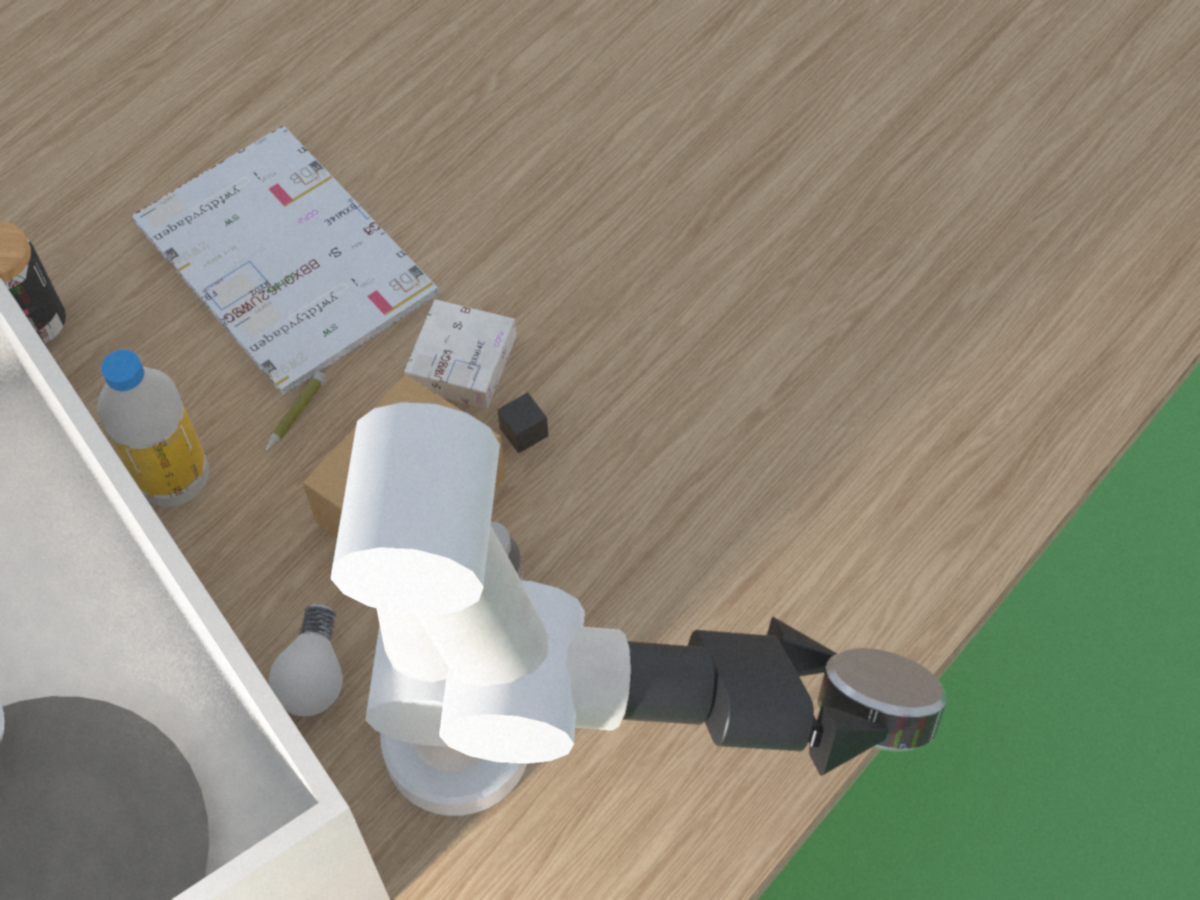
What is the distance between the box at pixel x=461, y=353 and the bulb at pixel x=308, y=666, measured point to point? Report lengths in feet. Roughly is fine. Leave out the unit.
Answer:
1
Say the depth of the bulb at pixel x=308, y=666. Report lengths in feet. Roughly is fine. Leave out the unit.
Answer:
4
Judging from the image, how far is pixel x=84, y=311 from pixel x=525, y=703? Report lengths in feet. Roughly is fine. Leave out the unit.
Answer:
2
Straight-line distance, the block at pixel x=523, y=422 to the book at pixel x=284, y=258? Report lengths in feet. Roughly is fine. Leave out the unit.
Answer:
1
